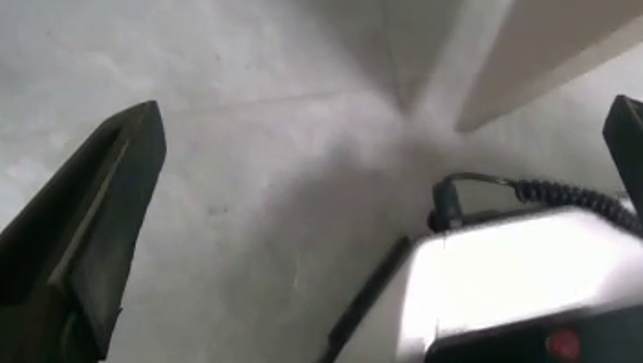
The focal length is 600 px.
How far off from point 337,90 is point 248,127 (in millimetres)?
131

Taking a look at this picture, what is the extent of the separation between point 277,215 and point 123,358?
258 mm

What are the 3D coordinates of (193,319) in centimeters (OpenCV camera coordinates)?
(-16.3, 17.5, 77.5)

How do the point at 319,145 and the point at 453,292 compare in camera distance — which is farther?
the point at 319,145

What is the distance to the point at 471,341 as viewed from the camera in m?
0.533

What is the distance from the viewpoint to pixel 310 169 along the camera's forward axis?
80.1cm

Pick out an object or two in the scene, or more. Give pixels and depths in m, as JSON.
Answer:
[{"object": "floor", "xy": [218, 48], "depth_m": 0.808}]

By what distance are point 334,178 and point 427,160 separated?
0.130m

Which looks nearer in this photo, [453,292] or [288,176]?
[453,292]

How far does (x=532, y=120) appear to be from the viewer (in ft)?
2.702

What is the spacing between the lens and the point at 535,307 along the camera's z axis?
53.6cm

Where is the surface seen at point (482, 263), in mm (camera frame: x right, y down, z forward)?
(142, 72, 530)

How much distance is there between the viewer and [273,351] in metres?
0.779

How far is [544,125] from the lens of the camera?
82.6 centimetres

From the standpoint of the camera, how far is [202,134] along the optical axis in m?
0.796

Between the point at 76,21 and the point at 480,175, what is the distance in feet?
1.908

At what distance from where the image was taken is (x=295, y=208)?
0.795 meters
